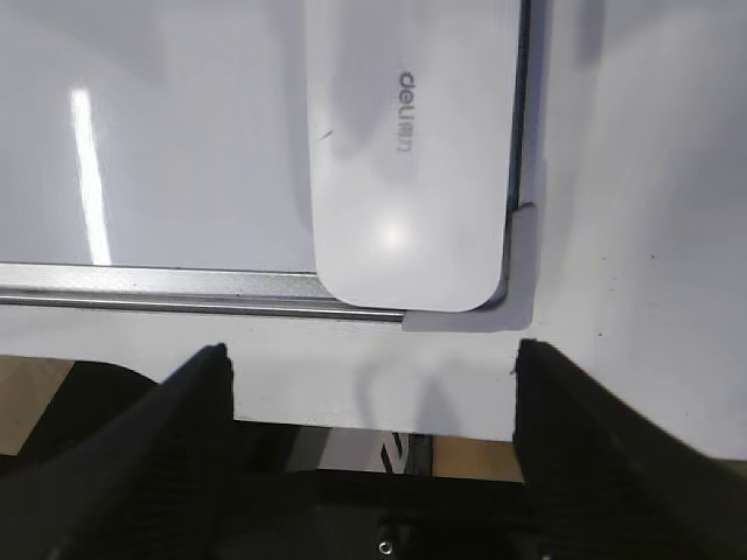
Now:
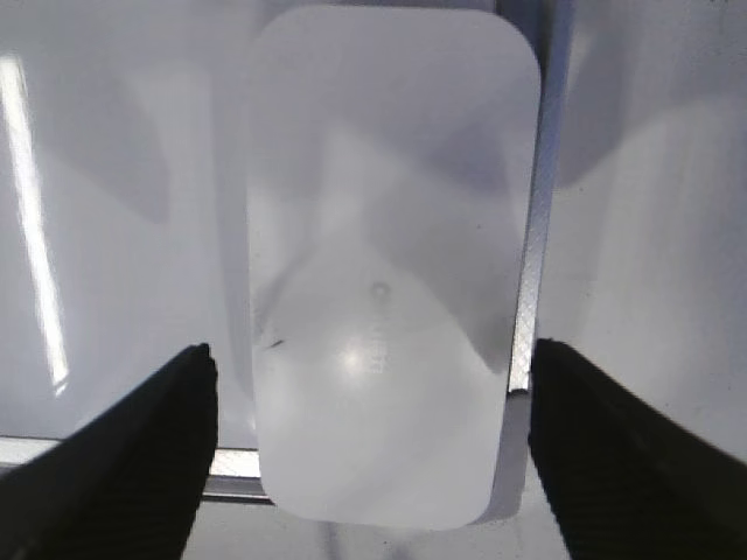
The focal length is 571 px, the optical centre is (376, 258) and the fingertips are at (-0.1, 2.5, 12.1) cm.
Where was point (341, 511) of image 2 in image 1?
[379, 292]
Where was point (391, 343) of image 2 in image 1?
[415, 127]
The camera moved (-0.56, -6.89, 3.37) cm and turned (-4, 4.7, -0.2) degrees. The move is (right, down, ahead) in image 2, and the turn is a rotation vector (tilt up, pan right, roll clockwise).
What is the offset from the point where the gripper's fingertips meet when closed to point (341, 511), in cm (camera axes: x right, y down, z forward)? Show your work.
Same point in image 1: (379, 292)
Lens distortion: small
Without the rotation = (379, 292) rotated by (4, -4.7, 0.2) degrees = (332, 252)
Shift in y = 252 − 511 = -259 px
Pixels from centre = 252 − 258 = -6 px
Depth = (focal length × move down − pixels from centre × move ahead) / shift = (571 × (-6.89) − (-6) × 3.37) / (-259) = (-3934.19 − (-20.22)) / (-259) = -3913.97 / (-259) = 15.1 cm
Right of the camera = (x − centre x) × depth / focal length = (341 − 376) × 15.1 / 571 = -0.9 cm
Down from the camera = (y − centre y) × depth / focal length = (511 − 258) × 15.1 / 571 = 6.7 cm
From the fingertips = (right, down, depth) − fingertips = (-0.9, 6.7, 15.1) − (-0.1, 2.5, 12.1) = (-0.8, 4.2, 3.0) cm
If I closed now, would that point be between the fingertips? no
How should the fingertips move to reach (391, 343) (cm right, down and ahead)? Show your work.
Same point in image 1: (415, 127)
Lens distortion: small
Without the rotation = (415, 127) rotated by (4, -4.7, 0.2) degrees = (369, 85)
Shift in y = 85 − 343 = -258 px
Pixels from centre = 85 − 258 = -173 px
Depth = (focal length × move down − pixels from centre × move ahead) / shift = (571 × (-6.89) − (-173) × 3.37) / (-258) = (-3934.19 − (-583.01)) / (-258) = -3351.18 / (-258) = 13.0 cm
Right of the camera = (x − centre x) × depth / focal length = (391 − 376) × 13.0 / 571 = 0.3 cm
Down from the camera = (y − centre y) × depth / focal length = (343 − 258) × 13.0 / 571 = 1.9 cm
From the fingertips = (right, down, depth) − fingertips = (0.3, 1.9, 13.0) − (-0.1, 2.5, 12.1) = (0.4, -0.6, 0.9) cm
If I closed now, would that point be between the fingertips? maybe
